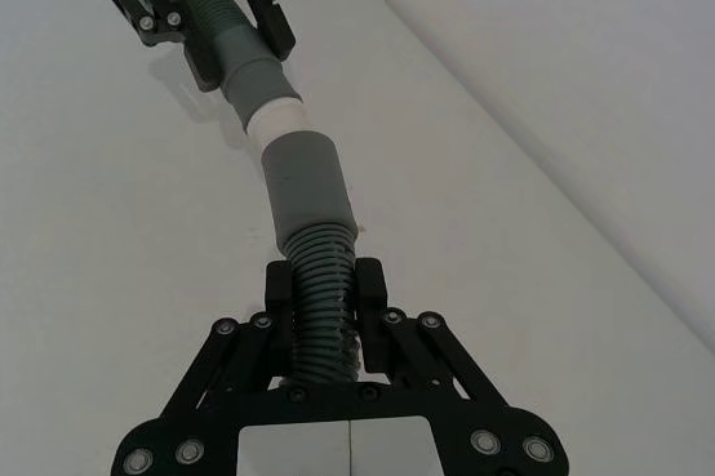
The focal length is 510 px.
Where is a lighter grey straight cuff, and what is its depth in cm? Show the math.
Position in the image: (254, 81)
Opposite edges: (223, 31), (266, 102)
Apparent size = √((266 - 223)² + (102 - 31)²) = 83 px
Physical size ≈ 3.1 cm
Depth = focal length × physical size / apparent size = 510 × 3.1 / 83 = 19.0 cm
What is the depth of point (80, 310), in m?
0.22
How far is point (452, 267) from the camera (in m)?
0.27
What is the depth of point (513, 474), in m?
0.10
